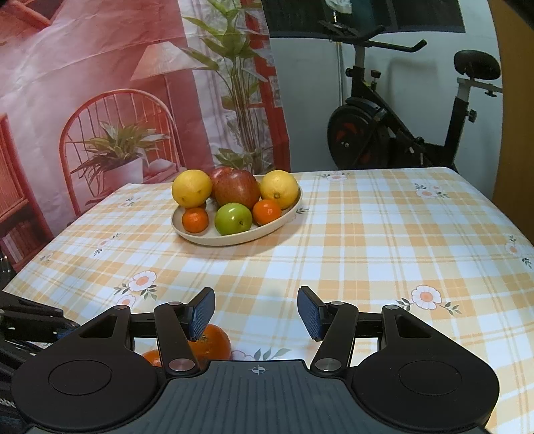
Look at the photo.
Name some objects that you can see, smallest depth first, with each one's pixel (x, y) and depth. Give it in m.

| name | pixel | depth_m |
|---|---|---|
| orange fruit | [214, 344] | 0.161 |
| white plate | [210, 236] | 0.294 |
| green apple | [231, 218] | 0.297 |
| orange fruit | [265, 211] | 0.315 |
| red apple | [239, 186] | 0.327 |
| yellow lemon | [280, 186] | 0.331 |
| yellow lemon | [191, 188] | 0.332 |
| orange fruit | [194, 220] | 0.339 |
| red apple | [216, 173] | 0.385 |
| black exercise bike | [364, 132] | 1.138 |

